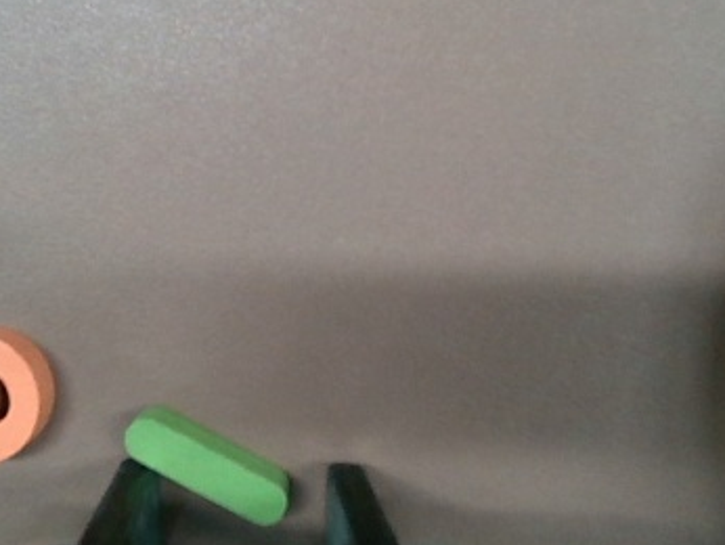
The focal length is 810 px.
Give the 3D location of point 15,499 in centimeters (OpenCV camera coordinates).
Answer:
(-6.8, 4.4, 15.7)

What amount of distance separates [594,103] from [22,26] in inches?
4.20

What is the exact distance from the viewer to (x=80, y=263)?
15.0 centimetres

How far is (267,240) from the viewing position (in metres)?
0.151

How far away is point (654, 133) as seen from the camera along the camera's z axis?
0.150 meters

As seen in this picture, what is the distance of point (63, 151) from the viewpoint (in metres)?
0.147

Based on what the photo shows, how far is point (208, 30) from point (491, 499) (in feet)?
0.338

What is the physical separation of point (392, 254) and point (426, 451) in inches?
1.50

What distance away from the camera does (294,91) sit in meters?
0.147

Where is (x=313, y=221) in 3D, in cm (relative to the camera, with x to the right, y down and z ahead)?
(-0.9, -1.0, 15.1)

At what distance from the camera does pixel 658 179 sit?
5.97 inches

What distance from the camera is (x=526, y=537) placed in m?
0.161

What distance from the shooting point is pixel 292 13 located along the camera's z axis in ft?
0.477

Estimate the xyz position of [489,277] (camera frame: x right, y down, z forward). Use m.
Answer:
(0.023, 0.001, 0.153)

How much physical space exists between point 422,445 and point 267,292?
0.041m

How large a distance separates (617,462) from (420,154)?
69 millimetres

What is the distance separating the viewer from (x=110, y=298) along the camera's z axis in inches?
5.97
